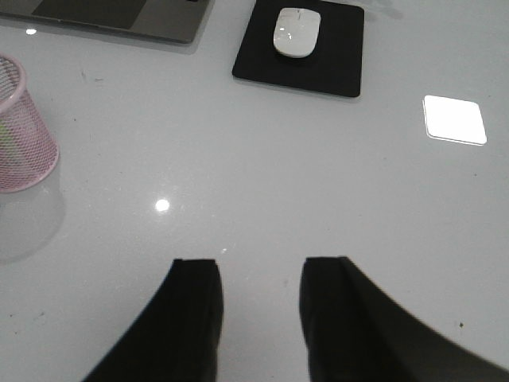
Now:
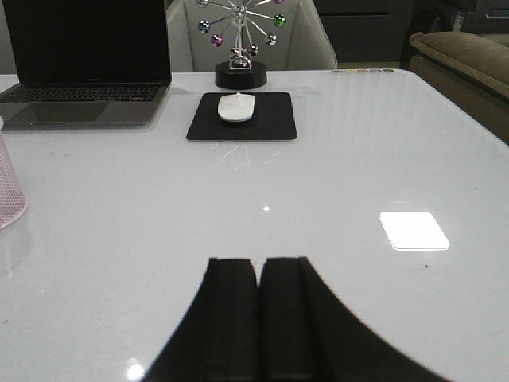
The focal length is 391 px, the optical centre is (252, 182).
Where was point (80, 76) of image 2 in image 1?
out of view
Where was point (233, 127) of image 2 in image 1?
[288, 64]
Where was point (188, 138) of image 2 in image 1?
[233, 73]
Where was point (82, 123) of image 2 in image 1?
[116, 30]
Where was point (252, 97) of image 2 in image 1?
[317, 18]
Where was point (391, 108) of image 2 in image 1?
[483, 59]
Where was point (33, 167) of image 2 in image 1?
[63, 93]
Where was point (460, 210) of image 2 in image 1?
out of view
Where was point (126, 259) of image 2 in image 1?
[158, 253]
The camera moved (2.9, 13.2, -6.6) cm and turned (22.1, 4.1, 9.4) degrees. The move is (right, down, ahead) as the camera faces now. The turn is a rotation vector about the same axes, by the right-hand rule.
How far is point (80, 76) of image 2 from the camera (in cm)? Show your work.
Same point in image 1: out of view, so can't triangulate
Depth ~ 78.2 cm
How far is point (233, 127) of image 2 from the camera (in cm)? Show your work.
Same point in image 1: (288, 64)
Lens distortion: small
Corrected for the turn = (288, 64) rotated by (-22.1, -4.1, -9.4) degrees = (252, 216)
Parallax in y = 216 - 127 = 89 px
Pixels from centre = 216 - 182 = 34 px
Depth = (focal length * move down - pixels from centre * move ahead) / parallax = (391 * 13.2 - 34 * (-6.6)) / 89 = (5161.2 - (-224.4)) / 89 = 5385.6 / 89 = 60.5 cm
